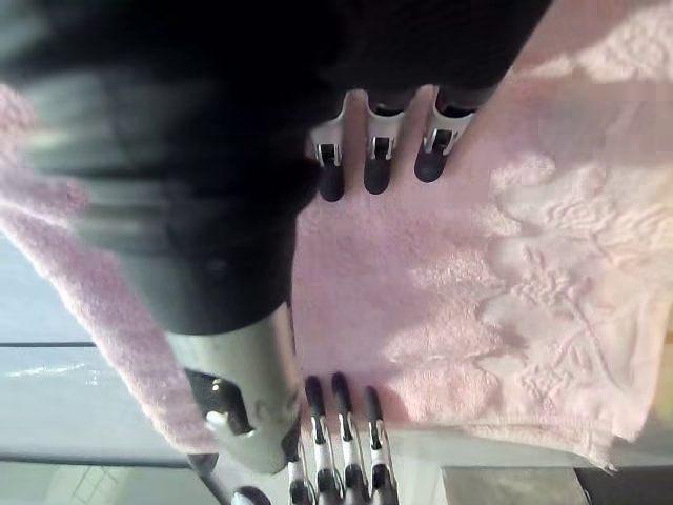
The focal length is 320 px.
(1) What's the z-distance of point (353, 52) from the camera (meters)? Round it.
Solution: Around 0.05 meters.
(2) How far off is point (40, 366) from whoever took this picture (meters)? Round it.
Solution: About 0.28 meters.
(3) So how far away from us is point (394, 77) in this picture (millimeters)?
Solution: 60 millimeters.
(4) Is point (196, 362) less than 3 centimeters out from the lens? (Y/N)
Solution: N
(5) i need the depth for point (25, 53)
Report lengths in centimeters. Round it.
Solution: I'd estimate 3 centimeters.
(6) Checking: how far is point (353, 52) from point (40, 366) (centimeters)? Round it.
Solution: roughly 36 centimeters
